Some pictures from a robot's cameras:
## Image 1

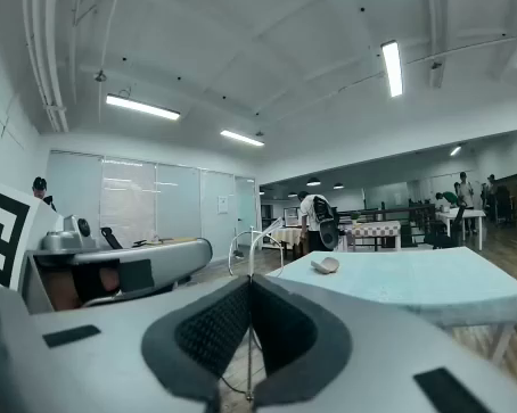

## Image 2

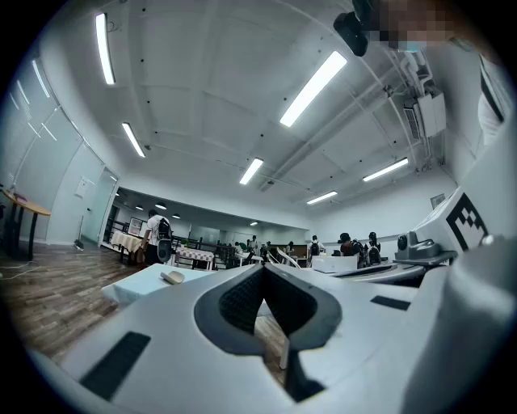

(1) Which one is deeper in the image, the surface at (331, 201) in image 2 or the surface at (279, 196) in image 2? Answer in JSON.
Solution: {"answer": "surface at (279, 196) in image 2"}
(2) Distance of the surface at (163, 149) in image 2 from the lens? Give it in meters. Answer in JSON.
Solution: {"answer_m": 3.28}
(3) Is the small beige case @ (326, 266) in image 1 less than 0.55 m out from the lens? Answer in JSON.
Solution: {"answer": false}
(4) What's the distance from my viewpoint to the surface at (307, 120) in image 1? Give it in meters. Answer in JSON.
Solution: {"answer_m": 4.26}
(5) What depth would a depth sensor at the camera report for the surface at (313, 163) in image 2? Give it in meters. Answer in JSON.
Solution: {"answer_m": 3.20}
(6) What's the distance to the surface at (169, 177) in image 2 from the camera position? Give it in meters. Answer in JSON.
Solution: {"answer_m": 3.56}
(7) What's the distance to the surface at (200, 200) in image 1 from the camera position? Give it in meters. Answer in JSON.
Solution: {"answer_m": 3.98}
